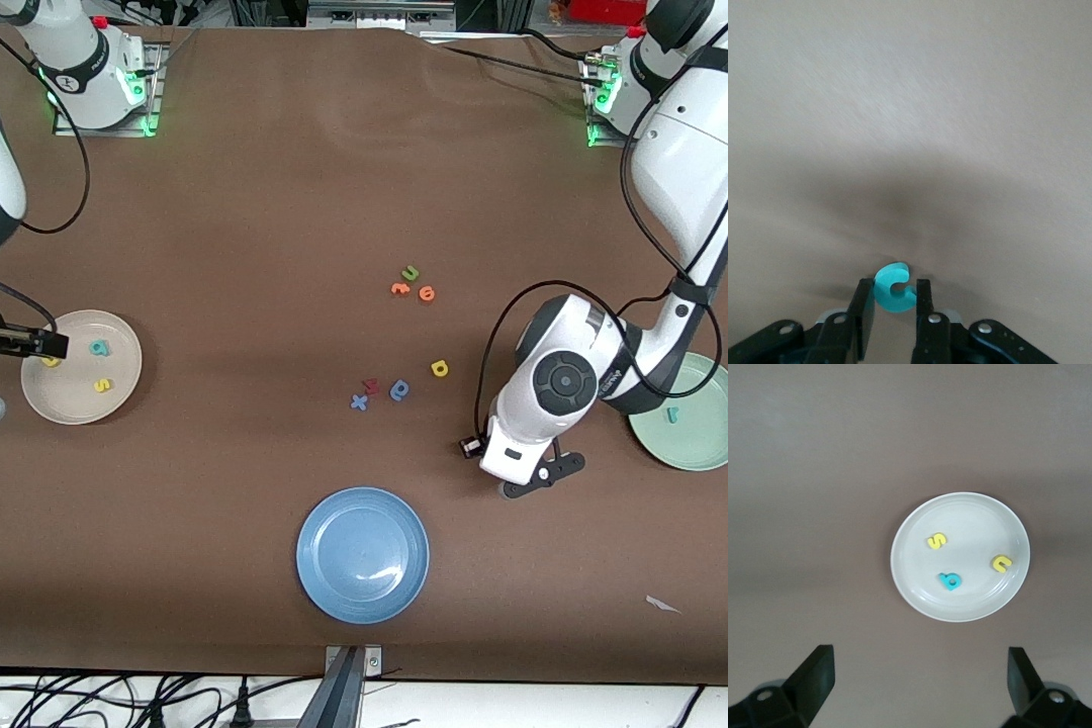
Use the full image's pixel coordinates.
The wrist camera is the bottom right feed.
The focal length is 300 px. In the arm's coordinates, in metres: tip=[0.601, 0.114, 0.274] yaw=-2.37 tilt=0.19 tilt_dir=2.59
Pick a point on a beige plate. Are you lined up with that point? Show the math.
Beige plate: pixel (964, 518)
Where the gripper would land: (924, 531)
Gap right in the picture ≈ 0.057 m
Gap up in the picture ≈ 0.017 m
Picture right, in the arm's axes = (cos(yaw), sin(yaw)) = (cos(-2.37), sin(-2.37)) = (-0.717, -0.697)
Picture up, in the arm's axes = (-sin(yaw), cos(yaw)) = (0.697, -0.717)
Move = gap right × picture right + gap up × picture up = 0.057 × (-0.717, -0.697) + 0.017 × (0.697, -0.717) = (-0.029, -0.052) m
New position = tip + move = (0.601, 0.114) + (-0.029, -0.052) = (0.572, 0.062) m
Distance to move = √((-0.029)² + (-0.052)²) = 0.060 m
Lined up (within 0.02 m)? 0.060 ≥ 0.02, so no
